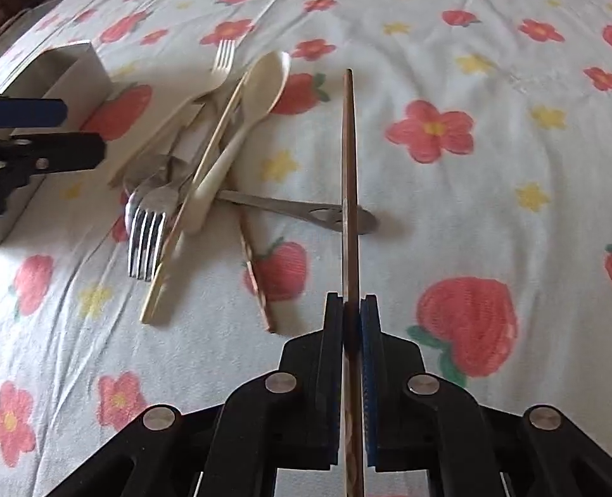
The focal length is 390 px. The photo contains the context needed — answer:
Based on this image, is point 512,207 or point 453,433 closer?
point 453,433

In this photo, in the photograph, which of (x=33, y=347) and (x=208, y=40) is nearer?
(x=33, y=347)

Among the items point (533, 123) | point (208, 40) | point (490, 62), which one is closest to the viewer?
point (533, 123)

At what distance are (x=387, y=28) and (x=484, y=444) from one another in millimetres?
331

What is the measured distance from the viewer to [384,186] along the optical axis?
8.35 inches

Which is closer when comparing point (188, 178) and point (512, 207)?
point (512, 207)

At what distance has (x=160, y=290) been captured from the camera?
8.11 inches

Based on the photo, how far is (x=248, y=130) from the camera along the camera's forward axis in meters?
0.251

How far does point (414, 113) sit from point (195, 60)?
8.46 inches

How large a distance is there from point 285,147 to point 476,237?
0.129 meters

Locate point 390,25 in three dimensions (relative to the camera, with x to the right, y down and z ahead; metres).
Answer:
(0.072, -0.198, 0.300)

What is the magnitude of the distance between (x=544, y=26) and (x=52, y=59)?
1.695 feet

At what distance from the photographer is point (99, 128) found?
0.990ft

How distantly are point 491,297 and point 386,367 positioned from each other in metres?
0.105

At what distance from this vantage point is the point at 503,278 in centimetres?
17.1

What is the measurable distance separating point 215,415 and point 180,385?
0.107 meters

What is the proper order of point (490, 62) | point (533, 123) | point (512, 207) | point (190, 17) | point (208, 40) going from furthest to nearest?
point (190, 17) > point (208, 40) > point (490, 62) > point (533, 123) > point (512, 207)

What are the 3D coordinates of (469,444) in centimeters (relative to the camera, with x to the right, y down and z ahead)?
(2.9, 3.8, 6.2)

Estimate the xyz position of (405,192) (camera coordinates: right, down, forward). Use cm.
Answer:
(5.4, -3.0, 20.7)

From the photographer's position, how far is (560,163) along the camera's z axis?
0.196 m

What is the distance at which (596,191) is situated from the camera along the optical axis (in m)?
0.181

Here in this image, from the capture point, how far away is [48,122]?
0.204m

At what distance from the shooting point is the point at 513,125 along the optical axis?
0.217m
